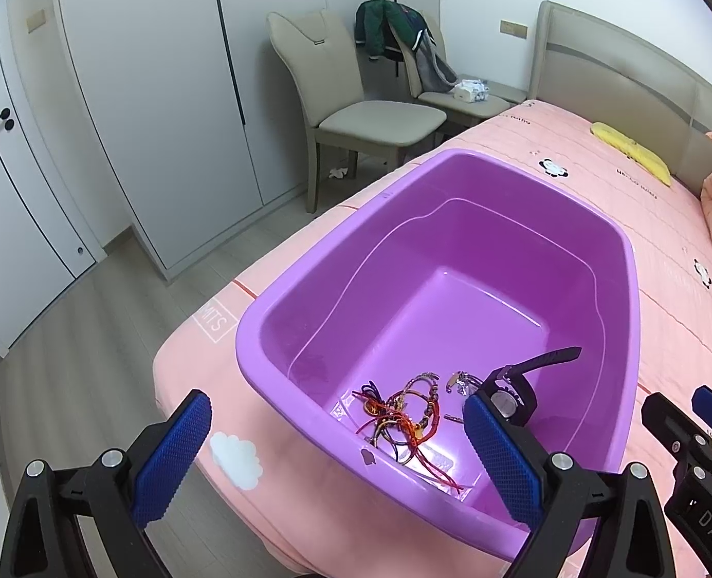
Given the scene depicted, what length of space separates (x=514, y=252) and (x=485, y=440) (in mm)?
352

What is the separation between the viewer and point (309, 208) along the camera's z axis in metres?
1.361

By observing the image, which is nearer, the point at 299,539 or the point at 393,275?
the point at 299,539

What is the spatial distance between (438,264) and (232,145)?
3.243 feet

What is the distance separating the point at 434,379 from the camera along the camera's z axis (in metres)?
0.348

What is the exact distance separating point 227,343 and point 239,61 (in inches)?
40.59

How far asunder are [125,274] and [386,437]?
1439 mm

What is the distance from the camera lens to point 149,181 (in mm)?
871

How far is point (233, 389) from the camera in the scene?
1.138ft

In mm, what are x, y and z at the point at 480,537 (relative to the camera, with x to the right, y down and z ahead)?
(60, 113, 103)

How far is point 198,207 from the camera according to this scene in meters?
1.089

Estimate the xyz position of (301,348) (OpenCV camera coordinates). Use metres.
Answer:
(-0.042, 0.046, 0.240)

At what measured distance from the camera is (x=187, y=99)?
811 mm

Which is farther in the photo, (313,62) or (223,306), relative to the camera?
(313,62)

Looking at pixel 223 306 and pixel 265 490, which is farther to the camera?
pixel 223 306

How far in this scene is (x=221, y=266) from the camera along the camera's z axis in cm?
118.8

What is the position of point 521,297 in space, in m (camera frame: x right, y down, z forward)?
(0.237, 0.010, 0.408)

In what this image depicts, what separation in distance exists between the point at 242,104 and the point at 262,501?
1202 millimetres

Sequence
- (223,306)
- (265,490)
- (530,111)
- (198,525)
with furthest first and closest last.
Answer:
1. (530,111)
2. (198,525)
3. (223,306)
4. (265,490)

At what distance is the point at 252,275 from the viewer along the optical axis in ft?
1.561

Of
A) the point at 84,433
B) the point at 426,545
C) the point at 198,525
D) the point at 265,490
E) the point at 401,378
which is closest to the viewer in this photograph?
the point at 426,545

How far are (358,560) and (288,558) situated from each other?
80mm

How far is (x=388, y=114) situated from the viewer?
3.350ft
